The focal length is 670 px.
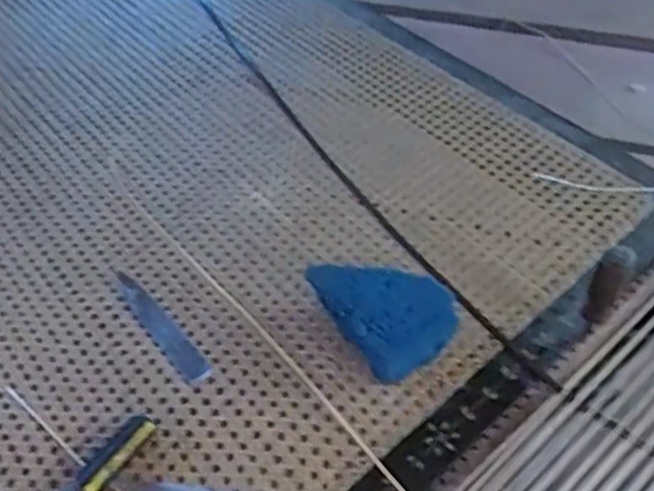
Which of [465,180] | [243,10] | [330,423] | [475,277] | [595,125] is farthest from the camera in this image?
[595,125]

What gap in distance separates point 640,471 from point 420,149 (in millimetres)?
385

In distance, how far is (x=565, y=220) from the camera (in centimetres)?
65.1

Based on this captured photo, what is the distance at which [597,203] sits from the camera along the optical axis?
66.2 centimetres

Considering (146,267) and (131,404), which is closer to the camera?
(131,404)

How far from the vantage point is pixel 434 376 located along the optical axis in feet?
1.82

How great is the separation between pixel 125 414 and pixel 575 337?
1.247 feet

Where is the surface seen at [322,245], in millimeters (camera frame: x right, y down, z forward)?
(-4, 0, 645)

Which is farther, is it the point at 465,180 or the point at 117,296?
the point at 465,180

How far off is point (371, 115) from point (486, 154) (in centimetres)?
14.4

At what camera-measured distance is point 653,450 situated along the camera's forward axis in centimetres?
47.4

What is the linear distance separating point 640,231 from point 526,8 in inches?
33.99

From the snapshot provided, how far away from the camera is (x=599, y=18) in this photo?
4.505ft

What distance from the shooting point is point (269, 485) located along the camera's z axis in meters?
0.51

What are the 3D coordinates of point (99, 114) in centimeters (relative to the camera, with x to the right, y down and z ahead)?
(-26.1, -15.0, 76.8)

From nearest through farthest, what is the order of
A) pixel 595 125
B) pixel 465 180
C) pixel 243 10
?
pixel 465 180
pixel 243 10
pixel 595 125

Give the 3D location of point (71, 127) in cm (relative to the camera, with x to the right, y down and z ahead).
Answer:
(-29.9, -13.8, 78.3)

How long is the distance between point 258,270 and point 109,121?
27.9 centimetres

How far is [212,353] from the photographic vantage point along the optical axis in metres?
0.57

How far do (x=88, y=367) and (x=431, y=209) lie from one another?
1.159ft

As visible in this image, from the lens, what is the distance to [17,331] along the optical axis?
1.968ft

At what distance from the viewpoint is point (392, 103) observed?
2.584 feet

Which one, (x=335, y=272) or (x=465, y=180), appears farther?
(x=465, y=180)
